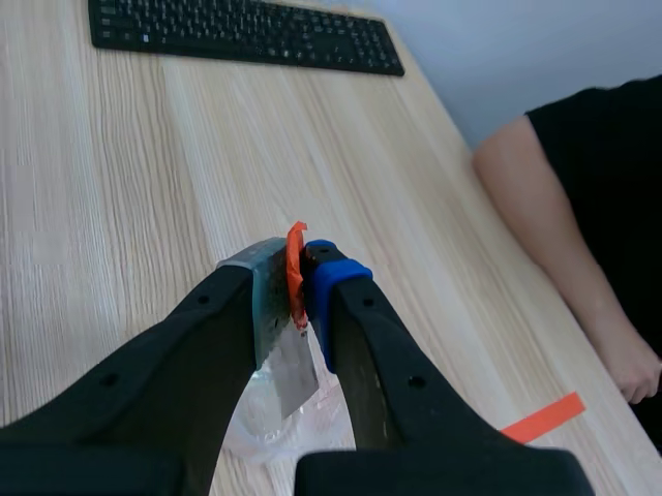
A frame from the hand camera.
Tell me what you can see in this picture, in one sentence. My gripper is holding a thin orange-red item above something clear on a light wooden table, with a keyboard at the far end and a person's arm off to the right.
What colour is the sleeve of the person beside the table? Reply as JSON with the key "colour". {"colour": "black"}
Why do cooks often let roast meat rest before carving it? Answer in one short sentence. Resting helps the meat keep more of its juices when it is cut.
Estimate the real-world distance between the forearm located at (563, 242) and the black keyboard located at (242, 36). ~484 millimetres
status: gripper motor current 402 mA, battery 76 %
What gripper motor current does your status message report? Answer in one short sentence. The gripper motor current is 402 mA.
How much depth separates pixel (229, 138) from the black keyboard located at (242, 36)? ~80 millimetres
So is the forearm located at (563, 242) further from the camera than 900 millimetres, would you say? no
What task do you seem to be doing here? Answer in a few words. Holding a small orange-red item
